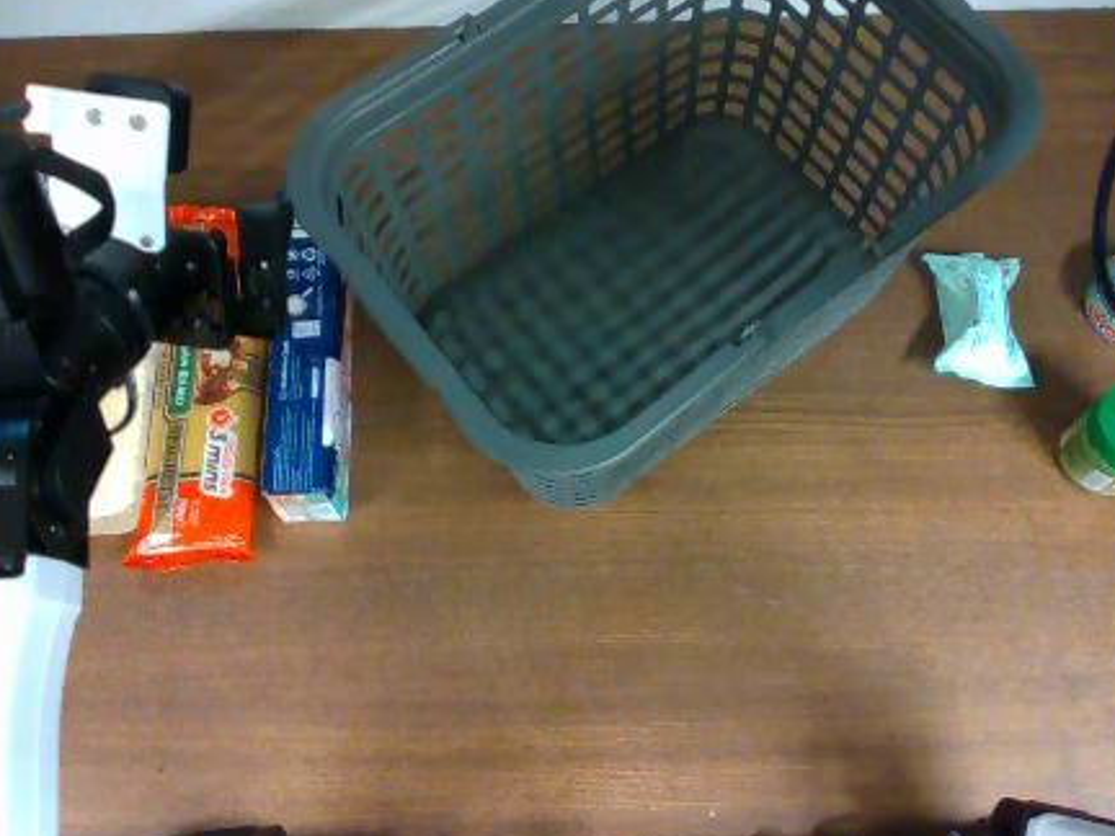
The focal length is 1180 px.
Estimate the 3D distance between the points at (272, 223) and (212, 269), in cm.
3.7
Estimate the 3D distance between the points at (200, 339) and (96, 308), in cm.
7.5
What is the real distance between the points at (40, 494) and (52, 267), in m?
0.101
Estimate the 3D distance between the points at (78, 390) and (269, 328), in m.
0.153
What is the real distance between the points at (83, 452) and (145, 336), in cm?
10.6
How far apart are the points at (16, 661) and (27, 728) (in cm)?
2.5
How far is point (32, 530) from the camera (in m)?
0.421
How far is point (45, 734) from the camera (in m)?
0.430
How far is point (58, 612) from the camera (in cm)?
43.8
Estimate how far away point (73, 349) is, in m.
0.499
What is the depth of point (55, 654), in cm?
44.0
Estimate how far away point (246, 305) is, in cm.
60.2
